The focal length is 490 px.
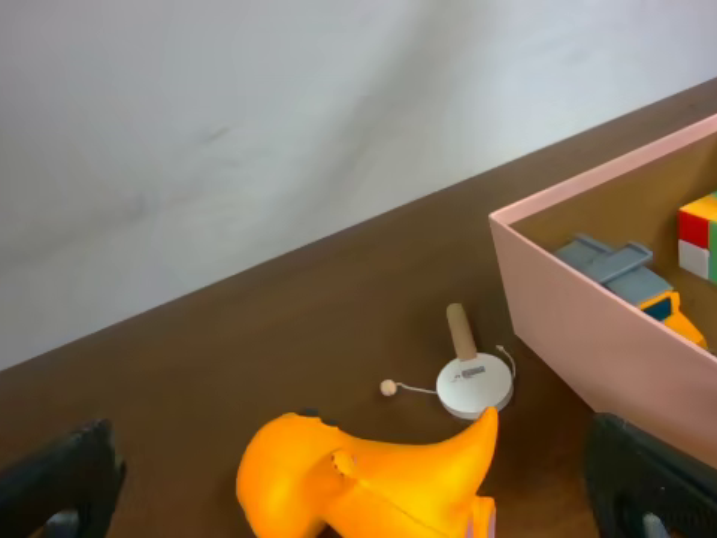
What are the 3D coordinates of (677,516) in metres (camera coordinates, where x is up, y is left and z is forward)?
(-0.036, -0.046, 0.069)

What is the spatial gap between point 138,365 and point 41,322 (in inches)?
7.72

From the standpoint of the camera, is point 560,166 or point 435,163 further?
point 435,163

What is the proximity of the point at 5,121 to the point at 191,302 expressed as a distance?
27.9 cm

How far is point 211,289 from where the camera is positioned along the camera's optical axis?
0.620 metres

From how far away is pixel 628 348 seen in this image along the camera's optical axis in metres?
0.222

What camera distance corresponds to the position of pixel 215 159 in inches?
22.44

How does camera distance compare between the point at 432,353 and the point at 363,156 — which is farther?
the point at 363,156

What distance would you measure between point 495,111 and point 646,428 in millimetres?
467

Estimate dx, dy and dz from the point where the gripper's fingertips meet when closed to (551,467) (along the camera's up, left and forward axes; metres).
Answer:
(-0.075, -0.108, 0.170)

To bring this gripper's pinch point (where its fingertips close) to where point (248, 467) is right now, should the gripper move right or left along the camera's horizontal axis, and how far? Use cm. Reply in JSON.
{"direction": "left", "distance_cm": 5.9}

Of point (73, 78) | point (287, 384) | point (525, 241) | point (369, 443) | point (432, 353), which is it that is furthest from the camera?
point (73, 78)

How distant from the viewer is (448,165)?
24.76 inches

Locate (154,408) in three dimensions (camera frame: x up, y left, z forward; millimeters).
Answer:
(-128, 187, 441)

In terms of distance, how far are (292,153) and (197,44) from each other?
0.502 ft

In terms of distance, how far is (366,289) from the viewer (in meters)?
0.491

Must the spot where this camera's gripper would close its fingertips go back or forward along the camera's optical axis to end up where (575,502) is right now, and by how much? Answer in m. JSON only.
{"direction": "forward", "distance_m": 0.149}

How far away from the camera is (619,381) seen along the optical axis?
9.60 inches

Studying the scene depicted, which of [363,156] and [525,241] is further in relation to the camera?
[363,156]

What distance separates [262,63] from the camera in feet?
1.763

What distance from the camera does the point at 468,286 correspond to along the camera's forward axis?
0.436m

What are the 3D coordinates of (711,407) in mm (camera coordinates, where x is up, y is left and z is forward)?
(-54, -138, 187)

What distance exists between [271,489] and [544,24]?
587 mm

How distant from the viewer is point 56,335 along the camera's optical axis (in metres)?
0.624

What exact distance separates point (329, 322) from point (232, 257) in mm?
219

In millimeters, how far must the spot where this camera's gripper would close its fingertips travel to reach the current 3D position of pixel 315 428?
177

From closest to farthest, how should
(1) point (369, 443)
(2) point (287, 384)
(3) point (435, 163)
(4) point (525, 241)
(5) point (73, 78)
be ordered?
(1) point (369, 443) < (4) point (525, 241) < (2) point (287, 384) < (5) point (73, 78) < (3) point (435, 163)
